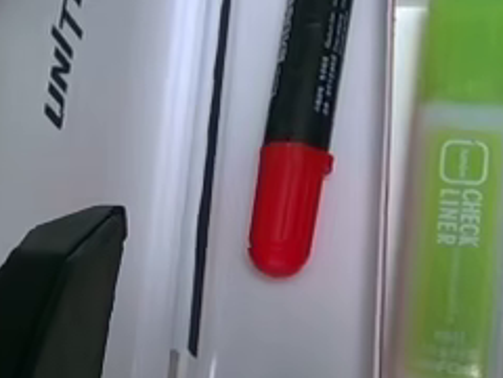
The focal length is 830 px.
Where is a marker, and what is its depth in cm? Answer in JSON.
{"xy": [292, 162], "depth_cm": 21.1}
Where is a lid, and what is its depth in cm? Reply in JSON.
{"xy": [474, 45], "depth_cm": 21.6}
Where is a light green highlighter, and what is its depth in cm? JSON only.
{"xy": [468, 103], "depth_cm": 21.2}
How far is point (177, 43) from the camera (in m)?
0.220
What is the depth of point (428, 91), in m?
0.216
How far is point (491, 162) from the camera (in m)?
0.207
